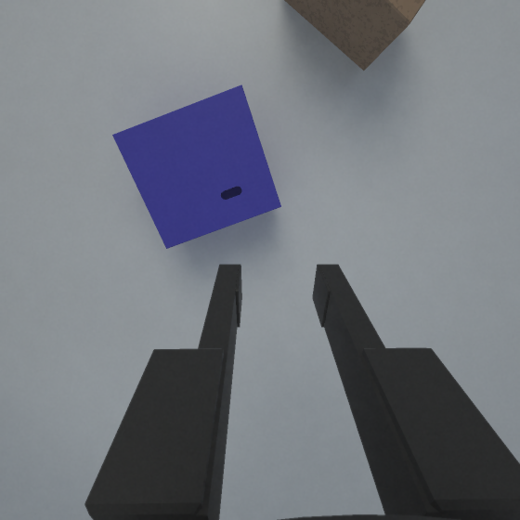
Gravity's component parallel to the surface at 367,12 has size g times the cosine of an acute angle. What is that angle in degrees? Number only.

0

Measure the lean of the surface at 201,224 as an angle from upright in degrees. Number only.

90

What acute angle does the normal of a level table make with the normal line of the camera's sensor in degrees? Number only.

16

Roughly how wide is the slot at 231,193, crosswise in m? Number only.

0.007

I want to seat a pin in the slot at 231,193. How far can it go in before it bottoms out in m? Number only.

0.011

